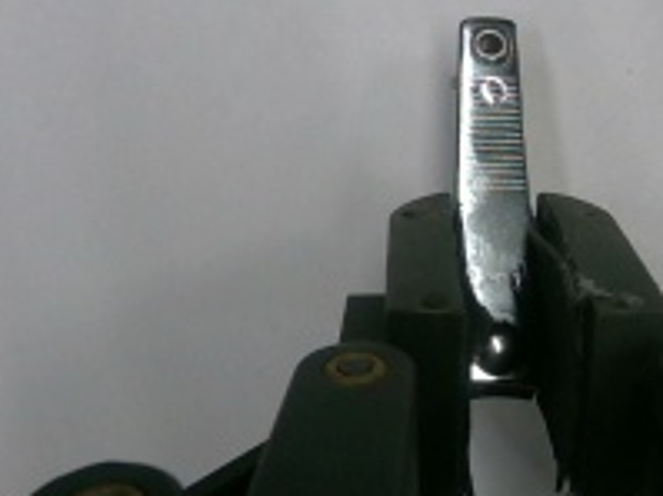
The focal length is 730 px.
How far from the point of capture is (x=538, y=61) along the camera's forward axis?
0.12 metres

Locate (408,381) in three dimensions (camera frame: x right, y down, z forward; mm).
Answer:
(8, 13, 72)

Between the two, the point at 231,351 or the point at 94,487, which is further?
the point at 231,351

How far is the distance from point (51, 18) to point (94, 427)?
7.1 centimetres

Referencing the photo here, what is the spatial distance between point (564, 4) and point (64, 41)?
0.282ft

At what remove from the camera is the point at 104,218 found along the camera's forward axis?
0.418 feet

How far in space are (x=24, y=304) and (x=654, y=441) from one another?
101 millimetres

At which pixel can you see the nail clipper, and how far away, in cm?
(491, 188), 9.5 cm

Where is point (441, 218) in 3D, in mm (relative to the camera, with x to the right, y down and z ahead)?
(15, -4, 94)

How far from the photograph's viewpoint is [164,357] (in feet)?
0.40

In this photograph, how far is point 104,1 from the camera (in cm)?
13.4

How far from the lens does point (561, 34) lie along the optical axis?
0.12 metres

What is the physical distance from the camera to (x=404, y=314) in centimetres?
7.8

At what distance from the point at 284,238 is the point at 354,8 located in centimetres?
4.1

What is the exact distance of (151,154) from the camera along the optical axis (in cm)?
12.8

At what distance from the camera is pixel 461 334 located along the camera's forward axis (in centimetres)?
7.7

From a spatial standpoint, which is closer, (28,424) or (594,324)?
(594,324)
